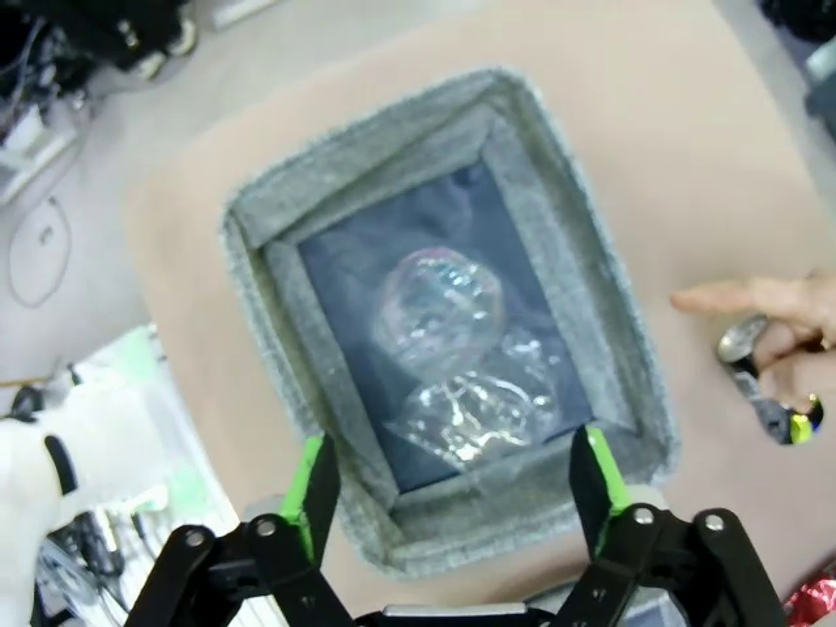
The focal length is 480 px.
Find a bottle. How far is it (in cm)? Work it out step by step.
Location: (438, 307)
Opposite edges: (381, 284), (493, 346)
Size in pixels = sqrt((493 - 381)**2 + (346 - 284)**2) = 128 px
Physical size ~ 9.3 cm
Depth = focal length * physical size / size in pixels = 480 * 9.3 / 128 = 34.9 cm
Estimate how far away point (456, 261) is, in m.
0.347
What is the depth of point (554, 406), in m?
0.342
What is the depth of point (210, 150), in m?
0.373
